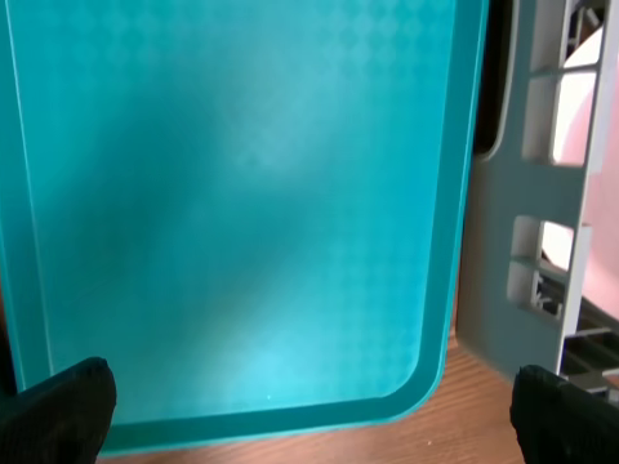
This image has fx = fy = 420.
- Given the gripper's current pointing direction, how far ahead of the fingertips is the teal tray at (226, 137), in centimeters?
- 20.2 centimeters.
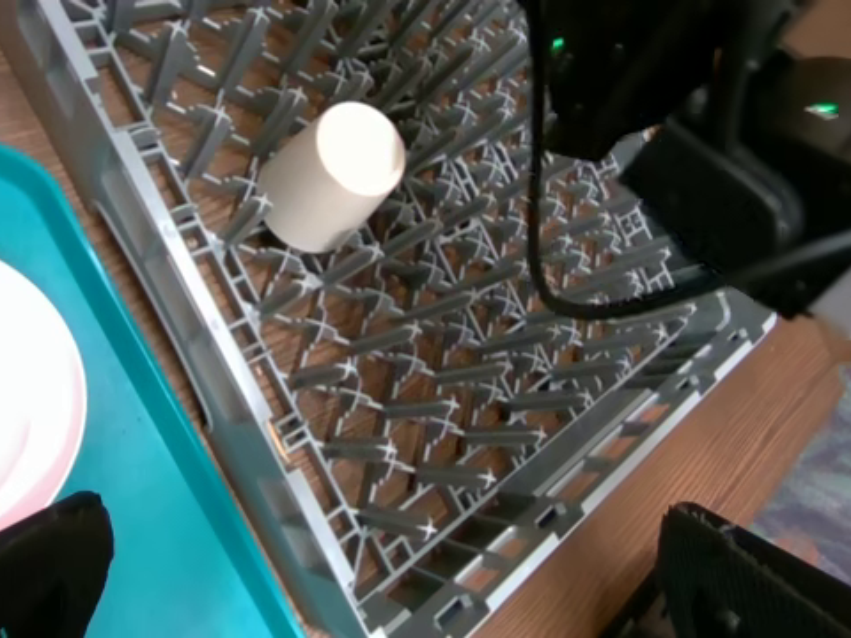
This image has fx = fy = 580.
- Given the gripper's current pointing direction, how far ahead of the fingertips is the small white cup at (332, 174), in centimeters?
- 24.8 centimeters.
